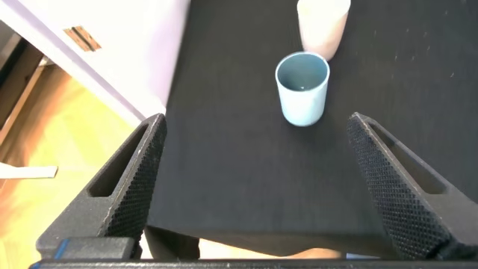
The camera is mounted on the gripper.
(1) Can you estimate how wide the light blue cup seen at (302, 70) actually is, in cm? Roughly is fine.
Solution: Approximately 6 cm
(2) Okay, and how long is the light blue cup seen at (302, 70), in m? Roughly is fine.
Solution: Approximately 0.11 m
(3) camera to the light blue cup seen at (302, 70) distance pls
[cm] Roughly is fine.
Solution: Approximately 36 cm
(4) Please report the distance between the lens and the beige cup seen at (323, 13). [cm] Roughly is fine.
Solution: Approximately 38 cm
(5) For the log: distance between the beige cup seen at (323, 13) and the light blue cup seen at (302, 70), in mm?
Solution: Approximately 106 mm
